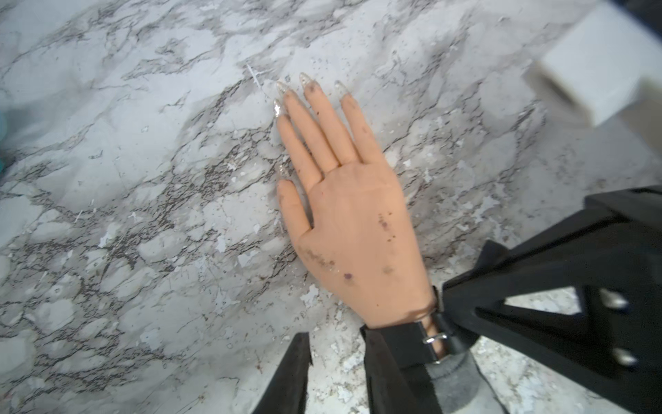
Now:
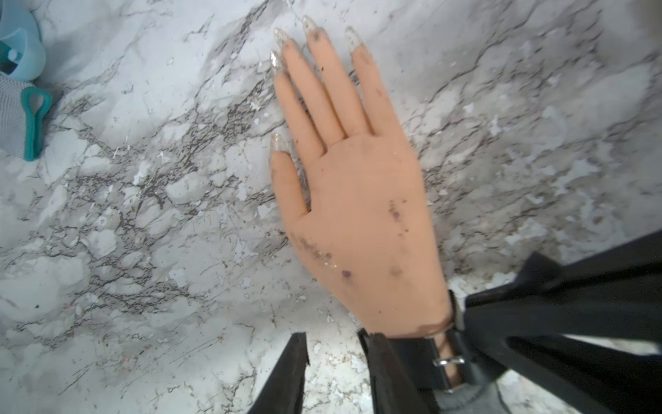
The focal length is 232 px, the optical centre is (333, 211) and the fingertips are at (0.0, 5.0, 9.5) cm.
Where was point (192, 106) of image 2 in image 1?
[168, 168]
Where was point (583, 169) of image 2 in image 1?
[490, 203]
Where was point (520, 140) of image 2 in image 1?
[446, 185]
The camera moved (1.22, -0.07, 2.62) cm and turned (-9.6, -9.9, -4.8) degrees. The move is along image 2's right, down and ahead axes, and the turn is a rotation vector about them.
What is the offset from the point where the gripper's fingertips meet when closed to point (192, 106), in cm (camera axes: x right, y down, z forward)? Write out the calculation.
Match in image 1: (168, 168)
Lens distortion: small
Without the rotation = (168, 168) rotated by (9.6, 9.9, 4.8) degrees = (221, 121)
Shift in x = 221 - 192 = 29 px
Pixels from centre = 221 - 333 = -112 px
Depth = (focal length × move right - pixels from centre × move ahead) / shift = (232 × 1.22 - (-112) × 2.62) / 29 = (283.04 - (-293.44)) / 29 = 576.48 / 29 = 19.9 cm
Right of the camera ≈ -12.1 cm
Down from the camera ≈ -8.4 cm
From the fingertips = (right, down, depth) - fingertips = (-12.1, -8.4, 19.9) - (0.0, 5.0, 9.5) = (-12.1, -13.4, 10.4) cm
If I closed now, would that point be between the fingertips? no
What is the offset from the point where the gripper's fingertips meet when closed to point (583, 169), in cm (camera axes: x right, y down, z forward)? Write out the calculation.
Match in image 1: (490, 203)
Lens distortion: small, but non-square pixels can throw off triangulation
Depth ≈ 14.0 cm
Right of the camera = (x - centre x) × depth / focal length = (583 - 333) × 14.0 / 232 = 15.1 cm
Down from the camera = (y - centre y) × depth / focal length = (169 - 211) × 14.0 / 232 = -2.5 cm
From the fingertips = (right, down, depth) - fingertips = (15.1, -2.5, 14.0) - (0.0, 5.0, 9.5) = (15.1, -7.5, 4.5) cm
If I closed now, would that point be between the fingertips? no
